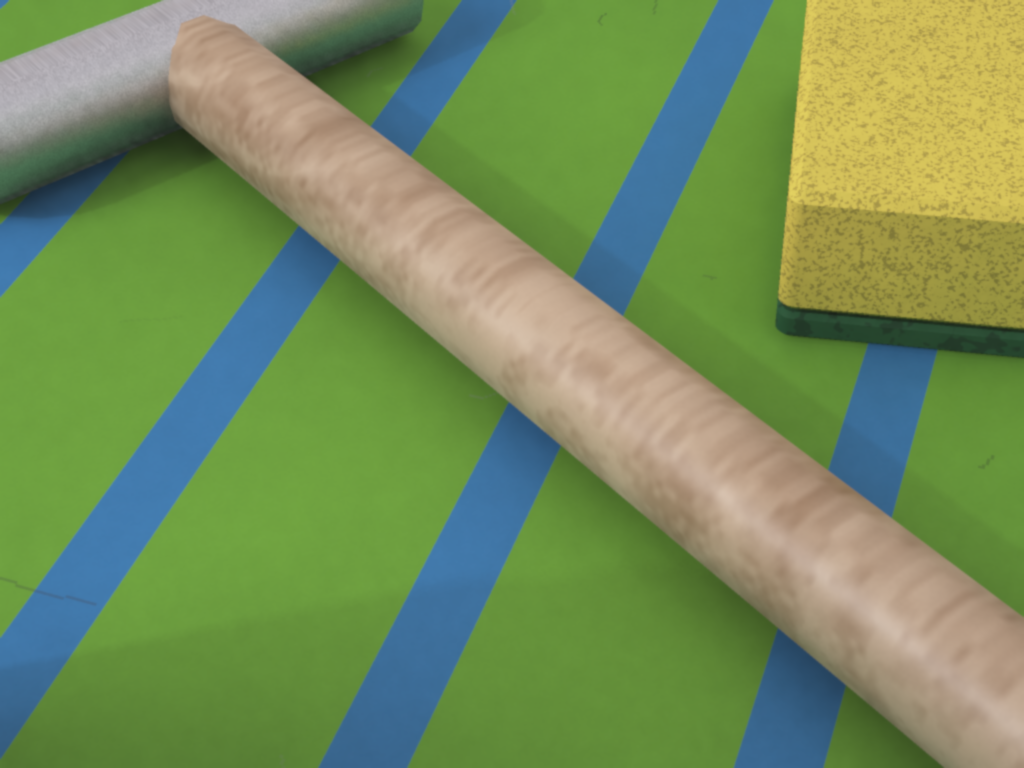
**Camera-to-spot at (x=814, y=444) range? Answer in a sentence.**
Relative to the camera, the spot at (x=814, y=444) sits at a depth of 32.5 centimeters.

**How much distance separates the camera from the spot at (x=924, y=278)? Answer in a sentence.**
The range from the camera to the spot at (x=924, y=278) is 33.2 centimeters.

**What's the range from the camera to the spot at (x=20, y=251)? Answer in a sentence.**
In camera coordinates, the spot at (x=20, y=251) has a depth of 37.1 centimeters.

**Which of the spot at (x=221, y=120) and the spot at (x=631, y=580) is the camera farther from? Answer in a sentence.**
Comparing how far the spot at (x=221, y=120) and the spot at (x=631, y=580) are from the camera, the farther is the spot at (x=221, y=120).

**What depth does the camera see the spot at (x=793, y=110) at? Answer in a sentence.**
The spot at (x=793, y=110) appears at a camera distance of 40.5 centimeters.

**Depth to the spot at (x=458, y=267), please. Answer in a sentence.**
In this image, the depth of the spot at (x=458, y=267) is roughly 32.7 centimeters.

**How far is the spot at (x=458, y=267) located from the spot at (x=814, y=444)? Answer in a sentence.**
The actual distance between the spot at (x=458, y=267) and the spot at (x=814, y=444) is close to 7.2 centimeters.

